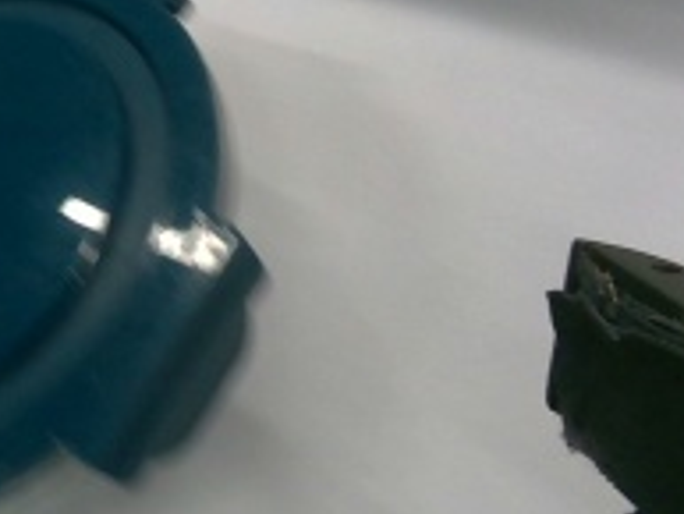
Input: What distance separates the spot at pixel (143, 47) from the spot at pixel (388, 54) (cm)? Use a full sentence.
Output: Taking depth into account, the spot at pixel (143, 47) and the spot at pixel (388, 54) are 9.7 centimetres apart.
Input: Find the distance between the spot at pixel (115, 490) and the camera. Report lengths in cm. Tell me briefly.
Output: The depth of the spot at pixel (115, 490) is 19.1 centimetres.
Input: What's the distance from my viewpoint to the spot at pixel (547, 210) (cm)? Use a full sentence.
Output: In camera coordinates, the spot at pixel (547, 210) has a depth of 21.3 centimetres.
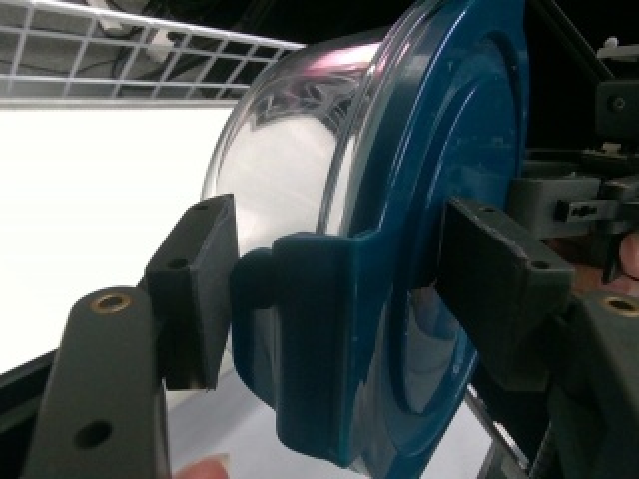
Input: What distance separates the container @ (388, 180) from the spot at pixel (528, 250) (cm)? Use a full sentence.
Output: Taking depth into account, the container @ (388, 180) and the spot at pixel (528, 250) are 3.0 centimetres apart.
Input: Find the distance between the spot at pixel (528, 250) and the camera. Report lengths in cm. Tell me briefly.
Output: The depth of the spot at pixel (528, 250) is 8.0 centimetres.
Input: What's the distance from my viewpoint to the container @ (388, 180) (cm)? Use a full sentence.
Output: In camera coordinates, the container @ (388, 180) has a depth of 9.1 centimetres.
